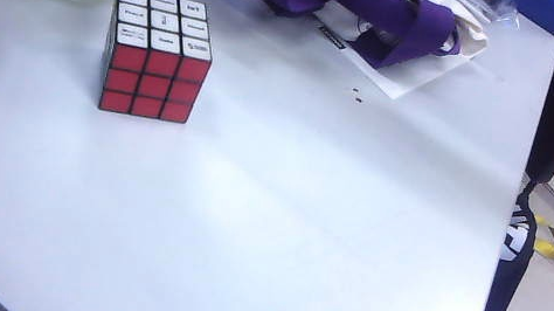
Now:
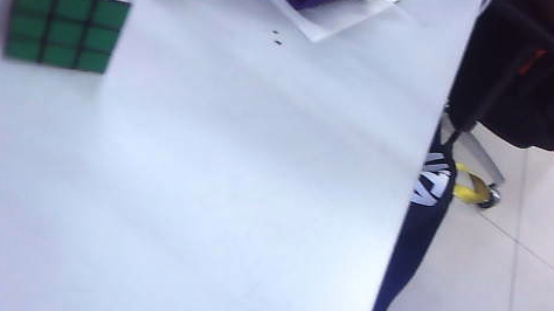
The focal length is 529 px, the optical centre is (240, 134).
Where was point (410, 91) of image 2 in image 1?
[491, 146]
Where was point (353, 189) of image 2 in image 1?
[439, 245]
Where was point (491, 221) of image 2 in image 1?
out of view
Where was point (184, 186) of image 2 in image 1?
[278, 239]
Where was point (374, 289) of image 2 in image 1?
out of view
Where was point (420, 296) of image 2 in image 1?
out of view
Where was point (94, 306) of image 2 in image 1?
out of view
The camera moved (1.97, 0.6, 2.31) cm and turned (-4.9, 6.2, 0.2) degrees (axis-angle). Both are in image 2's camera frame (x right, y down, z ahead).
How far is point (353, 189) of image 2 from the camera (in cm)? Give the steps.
Match in image 1: (439, 245)
Lens distortion: small
With the camera's turn undone = (439, 245) rotated by (4.9, -6.2, -0.2) degrees = (374, 195)
Shift in x = 374 − 353 = 21 px
Pixels from centre = 374 − 240 = 134 px
Depth = (focal length × move right − pixels from centre × move ahead) / shift = (529 × 1.97 − 134 × 2.31) / 21 = (1042.13 − 309.54) / 21 = 732.59 / 21 = 34.9 cm
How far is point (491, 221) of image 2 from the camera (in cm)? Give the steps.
Match in image 1: out of view, so can't triangulate
Depth by eye ≈ 171.5 cm
